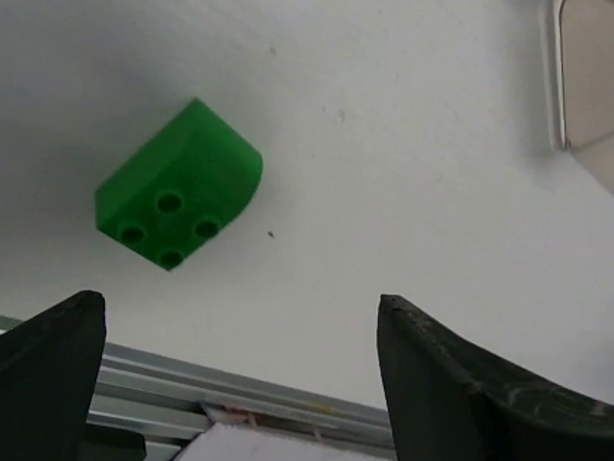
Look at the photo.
Give the pixel coordinates of the green brick.
column 180, row 186

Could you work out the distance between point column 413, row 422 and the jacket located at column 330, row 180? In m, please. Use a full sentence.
I can't tell, because I don't see any jacket.

Estimate how far from the lens point column 61, row 67 is. In m, please. Use a full sentence.
The camera is separated from point column 61, row 67 by 0.154 m.

